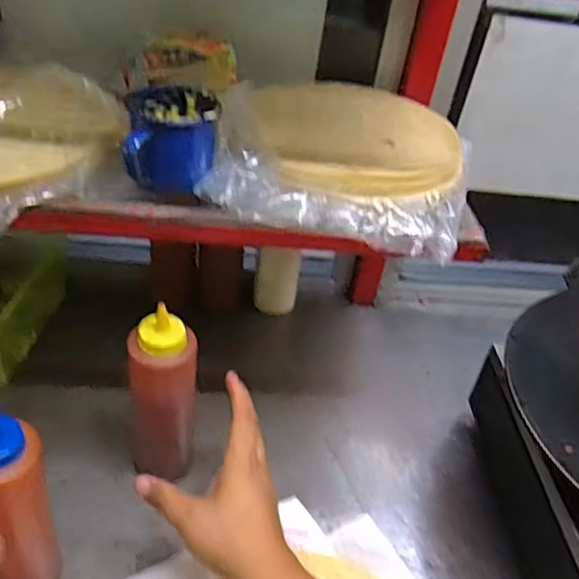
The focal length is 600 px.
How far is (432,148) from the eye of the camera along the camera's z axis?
0.578 m

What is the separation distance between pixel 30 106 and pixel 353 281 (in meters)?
0.527

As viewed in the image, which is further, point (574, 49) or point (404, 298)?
point (404, 298)

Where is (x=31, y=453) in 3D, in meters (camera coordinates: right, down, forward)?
(-0.187, 0.119, 0.438)

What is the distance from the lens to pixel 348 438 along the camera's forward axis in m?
0.705

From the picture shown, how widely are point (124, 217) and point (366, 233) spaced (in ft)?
0.642

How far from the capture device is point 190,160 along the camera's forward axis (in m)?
0.494

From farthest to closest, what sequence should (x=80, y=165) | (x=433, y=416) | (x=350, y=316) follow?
(x=350, y=316), (x=433, y=416), (x=80, y=165)

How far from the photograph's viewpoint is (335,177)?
0.514 metres

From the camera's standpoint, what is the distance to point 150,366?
527 mm

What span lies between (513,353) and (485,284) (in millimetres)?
359

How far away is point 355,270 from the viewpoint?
874mm

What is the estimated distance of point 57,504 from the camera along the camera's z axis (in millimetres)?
600

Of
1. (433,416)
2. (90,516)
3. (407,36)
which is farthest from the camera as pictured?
(433,416)

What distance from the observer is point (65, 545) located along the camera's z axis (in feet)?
1.878

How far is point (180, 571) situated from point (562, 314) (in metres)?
0.464

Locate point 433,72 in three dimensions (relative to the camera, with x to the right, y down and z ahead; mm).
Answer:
(164, -246, 685)

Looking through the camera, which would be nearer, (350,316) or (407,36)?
(407,36)

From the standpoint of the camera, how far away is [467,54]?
68.9cm

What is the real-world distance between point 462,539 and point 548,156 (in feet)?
1.573

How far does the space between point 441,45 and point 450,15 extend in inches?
1.27

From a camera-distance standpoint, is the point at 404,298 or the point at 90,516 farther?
the point at 404,298

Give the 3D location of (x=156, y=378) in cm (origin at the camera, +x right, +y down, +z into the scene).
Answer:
(-11.8, 7.9, 53.4)
